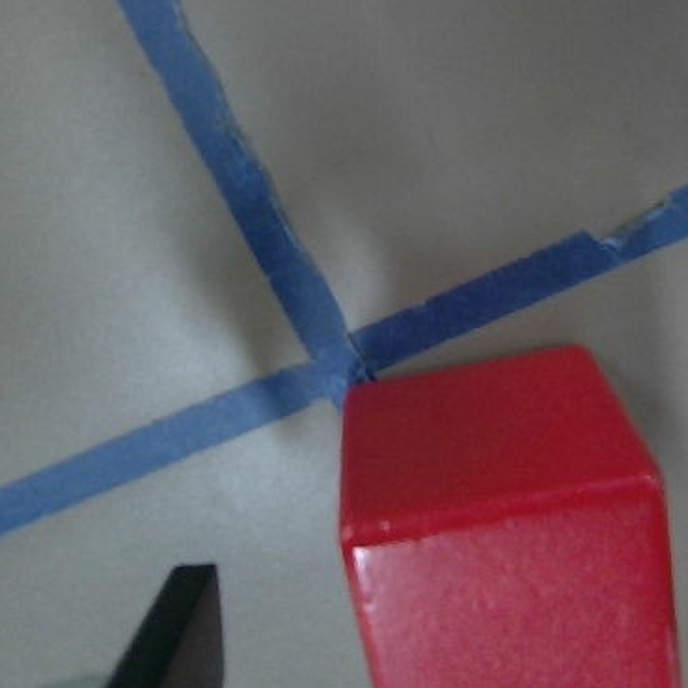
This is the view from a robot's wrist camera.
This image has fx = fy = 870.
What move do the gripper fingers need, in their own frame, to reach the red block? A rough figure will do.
right by 0 centimetres / up by 3 centimetres / back by 3 centimetres
